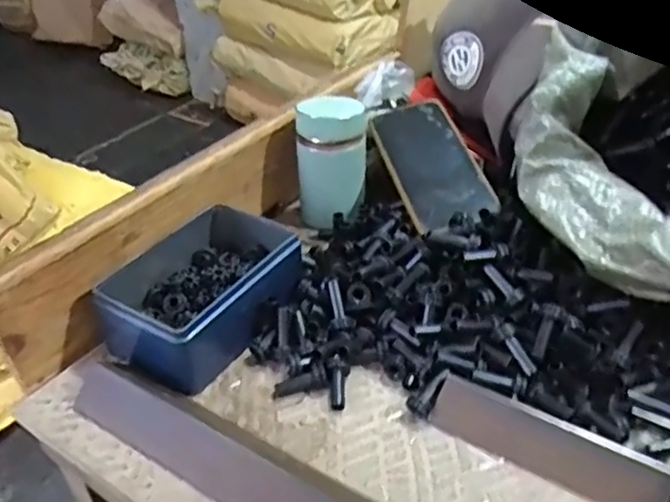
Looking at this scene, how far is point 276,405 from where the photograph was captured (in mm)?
465

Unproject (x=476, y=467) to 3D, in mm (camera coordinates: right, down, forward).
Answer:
(91, 139, 419)

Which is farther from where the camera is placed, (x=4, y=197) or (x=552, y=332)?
(x=4, y=197)

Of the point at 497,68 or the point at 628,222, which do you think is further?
the point at 497,68

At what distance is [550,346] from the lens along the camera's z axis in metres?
0.45

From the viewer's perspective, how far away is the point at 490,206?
57.9cm

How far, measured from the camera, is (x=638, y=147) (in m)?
0.61

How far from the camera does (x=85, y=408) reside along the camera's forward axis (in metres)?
0.47

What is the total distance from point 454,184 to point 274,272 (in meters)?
0.19

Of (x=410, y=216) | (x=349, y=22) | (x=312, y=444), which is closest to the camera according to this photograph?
(x=312, y=444)

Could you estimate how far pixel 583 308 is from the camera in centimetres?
47.2

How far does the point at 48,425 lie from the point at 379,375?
0.776 ft

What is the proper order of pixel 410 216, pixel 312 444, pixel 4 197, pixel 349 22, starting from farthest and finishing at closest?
pixel 349 22, pixel 4 197, pixel 410 216, pixel 312 444

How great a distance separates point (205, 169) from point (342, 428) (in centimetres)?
25.1

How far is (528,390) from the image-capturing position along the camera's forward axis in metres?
0.45

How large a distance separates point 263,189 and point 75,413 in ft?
0.90

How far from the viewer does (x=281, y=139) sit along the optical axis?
62.5 cm

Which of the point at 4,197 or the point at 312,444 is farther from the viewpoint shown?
the point at 4,197

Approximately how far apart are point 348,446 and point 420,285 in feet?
0.45

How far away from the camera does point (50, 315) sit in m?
0.47

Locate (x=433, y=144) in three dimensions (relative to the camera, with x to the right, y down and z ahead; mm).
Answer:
(95, -103, 629)

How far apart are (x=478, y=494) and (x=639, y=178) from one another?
39.5 cm

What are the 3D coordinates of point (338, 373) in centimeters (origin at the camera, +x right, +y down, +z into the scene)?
(0.3, 8.8, 47.1)
